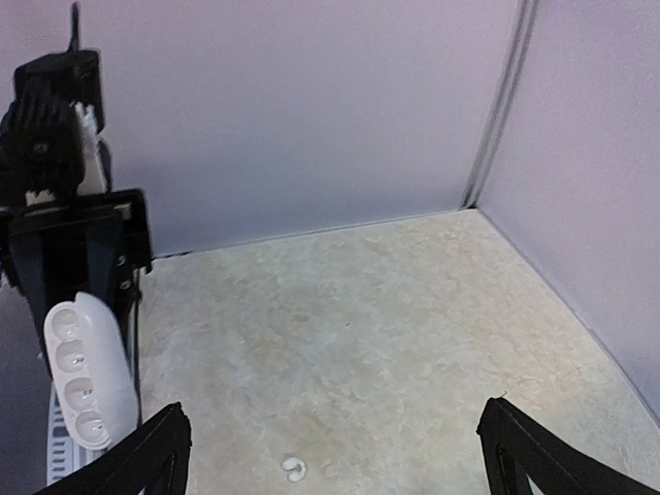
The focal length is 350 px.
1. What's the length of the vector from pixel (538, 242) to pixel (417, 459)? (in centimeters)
49.7 centimeters
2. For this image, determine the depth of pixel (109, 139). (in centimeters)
44.6 centimeters
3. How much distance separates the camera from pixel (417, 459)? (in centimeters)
34.6 centimeters
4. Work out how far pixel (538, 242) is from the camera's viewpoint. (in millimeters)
629 millimeters
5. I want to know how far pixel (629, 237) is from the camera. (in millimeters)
433 millimeters
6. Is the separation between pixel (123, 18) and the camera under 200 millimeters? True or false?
false
